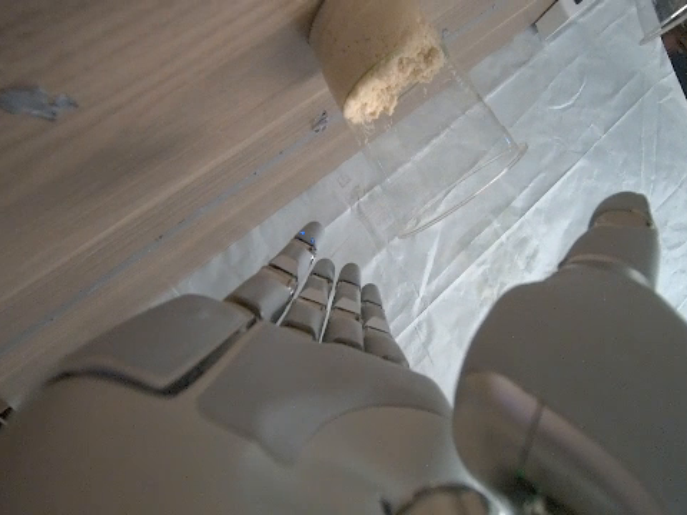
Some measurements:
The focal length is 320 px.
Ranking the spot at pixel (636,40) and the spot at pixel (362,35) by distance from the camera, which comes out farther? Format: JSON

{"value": "spot at pixel (636,40)"}

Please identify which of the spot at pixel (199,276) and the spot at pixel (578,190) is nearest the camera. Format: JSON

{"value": "spot at pixel (199,276)"}

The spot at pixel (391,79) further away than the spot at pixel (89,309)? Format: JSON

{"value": false}

